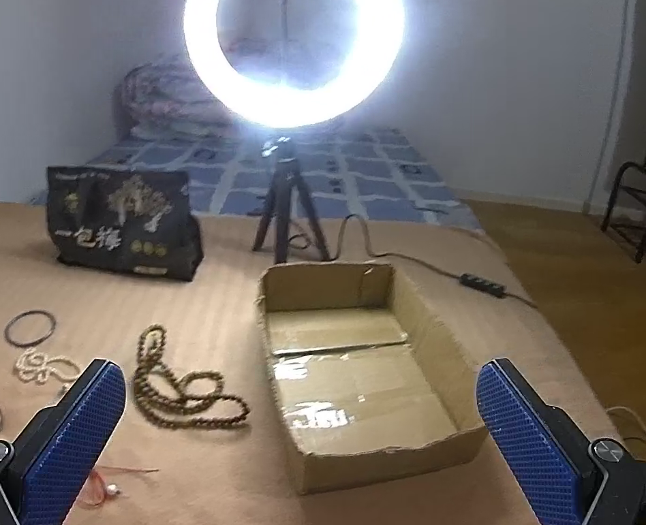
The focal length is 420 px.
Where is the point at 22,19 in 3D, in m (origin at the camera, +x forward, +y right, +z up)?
(0.614, -0.642, 0.517)

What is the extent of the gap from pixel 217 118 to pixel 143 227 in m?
0.81

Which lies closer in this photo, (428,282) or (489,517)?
(489,517)

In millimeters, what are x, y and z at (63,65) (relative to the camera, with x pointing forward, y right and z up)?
(824, -654, 494)

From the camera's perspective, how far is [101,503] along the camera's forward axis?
25.9 centimetres

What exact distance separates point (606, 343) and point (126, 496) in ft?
4.07

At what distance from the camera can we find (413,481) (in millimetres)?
315

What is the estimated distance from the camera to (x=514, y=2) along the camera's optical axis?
1.44m

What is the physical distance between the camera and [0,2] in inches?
20.56

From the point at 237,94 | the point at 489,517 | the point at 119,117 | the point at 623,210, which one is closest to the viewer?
the point at 489,517

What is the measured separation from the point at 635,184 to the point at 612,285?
856 mm

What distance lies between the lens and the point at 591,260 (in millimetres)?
1472

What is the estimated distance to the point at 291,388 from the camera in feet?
1.30

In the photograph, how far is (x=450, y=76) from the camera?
5.331ft

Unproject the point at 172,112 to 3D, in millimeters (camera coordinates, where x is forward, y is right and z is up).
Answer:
(1184, -465, 463)

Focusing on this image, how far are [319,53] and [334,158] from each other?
2.371ft

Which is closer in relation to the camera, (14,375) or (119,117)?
(14,375)

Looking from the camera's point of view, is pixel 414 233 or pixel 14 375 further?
pixel 414 233

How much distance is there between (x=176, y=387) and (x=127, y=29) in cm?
126.3

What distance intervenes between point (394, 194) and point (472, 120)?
103.3cm

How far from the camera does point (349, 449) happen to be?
1.105ft

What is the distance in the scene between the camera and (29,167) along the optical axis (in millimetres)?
773

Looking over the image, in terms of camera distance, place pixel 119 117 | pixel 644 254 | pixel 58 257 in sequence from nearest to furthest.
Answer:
pixel 58 257, pixel 119 117, pixel 644 254
